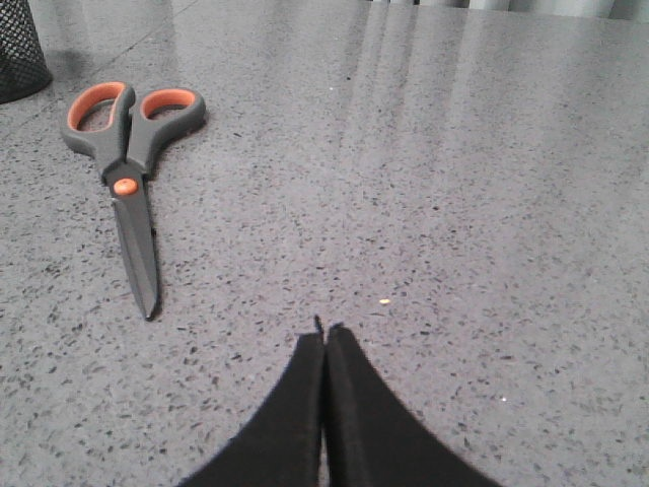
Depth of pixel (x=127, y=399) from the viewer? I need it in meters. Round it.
I'd estimate 0.15 m.
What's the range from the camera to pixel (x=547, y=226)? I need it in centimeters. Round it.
About 23 cm from the camera.
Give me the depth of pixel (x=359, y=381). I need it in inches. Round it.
I'd say 3 in.
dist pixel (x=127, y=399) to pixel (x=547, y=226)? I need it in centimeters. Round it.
Just about 19 cm.
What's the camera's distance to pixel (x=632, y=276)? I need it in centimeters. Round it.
Somewhere near 21 cm.
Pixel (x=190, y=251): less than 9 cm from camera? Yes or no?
No
